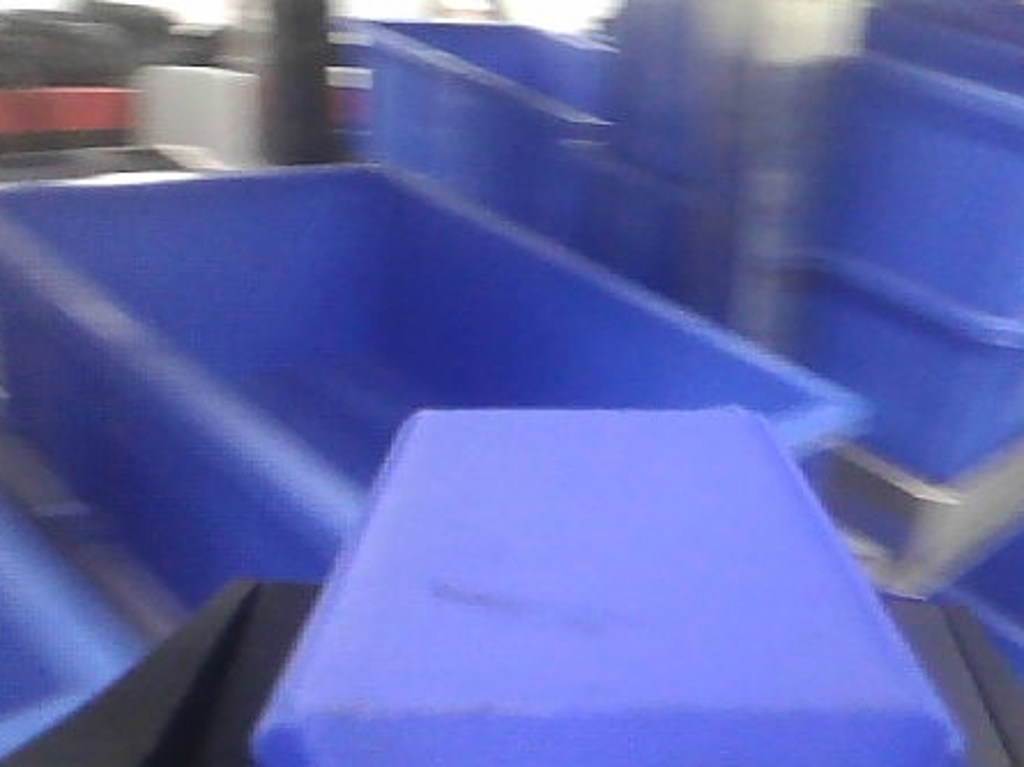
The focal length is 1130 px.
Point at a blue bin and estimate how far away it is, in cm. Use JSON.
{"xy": [574, 648], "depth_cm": 7.9}
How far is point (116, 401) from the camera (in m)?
0.60
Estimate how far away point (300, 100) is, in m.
1.07
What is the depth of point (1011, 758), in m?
0.09
